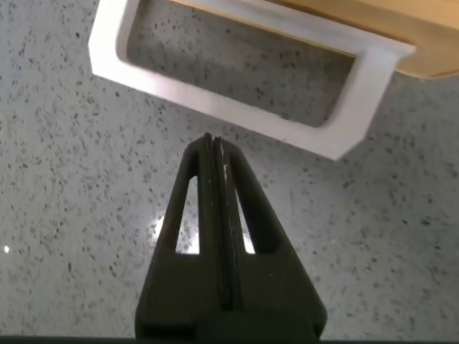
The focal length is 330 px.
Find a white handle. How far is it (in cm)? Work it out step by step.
Pixel: (329, 139)
Edges: (95, 17), (378, 104)
Size in the image = √((378 - 95)² + (104 - 17)²) = 296 px
Real size ≈ 14.5 cm
Depth = focal length · real size / size in the image = 330 · 14.5 / 296 = 16.2 cm
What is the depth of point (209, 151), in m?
0.12
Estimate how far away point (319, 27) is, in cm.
14.7
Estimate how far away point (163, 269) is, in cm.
7.7
